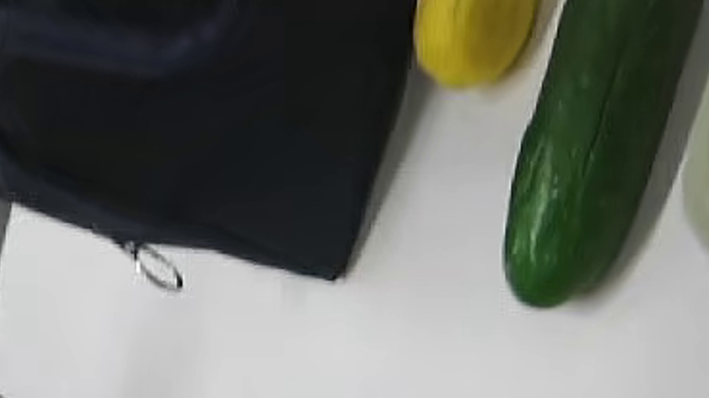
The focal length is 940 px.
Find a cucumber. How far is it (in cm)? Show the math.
Position in the image: (631, 10)
Edge pixels: (547, 71), (669, 108)
Size in pixels = √((669 - 547)² + (108 - 71)²) = 127 px
Actual size ≈ 4.3 cm
Distance from the camera = focal length · actual size / size in pixels = 940 · 4.3 / 127 = 31.8 cm
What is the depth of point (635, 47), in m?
0.31
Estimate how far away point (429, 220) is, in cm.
41.9
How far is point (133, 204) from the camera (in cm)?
38.8
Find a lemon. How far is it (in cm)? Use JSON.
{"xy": [477, 4], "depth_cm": 36.6}
